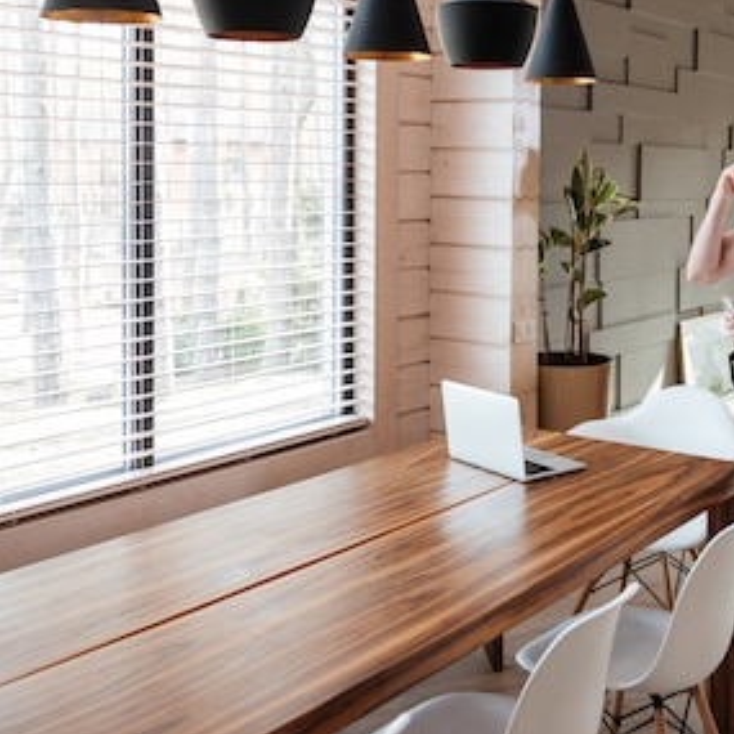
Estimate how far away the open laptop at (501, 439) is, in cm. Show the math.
Edges: (443, 420), (584, 465)
True size ≈ 36.8 cm
Size in pixels = √((584 - 443)² + (465 - 420)²) = 148 px
Focal length ≈ 1120 px
Distance = focal length × true size / size in pixels = 1120 × 36.8 / 148 = 278.5 cm
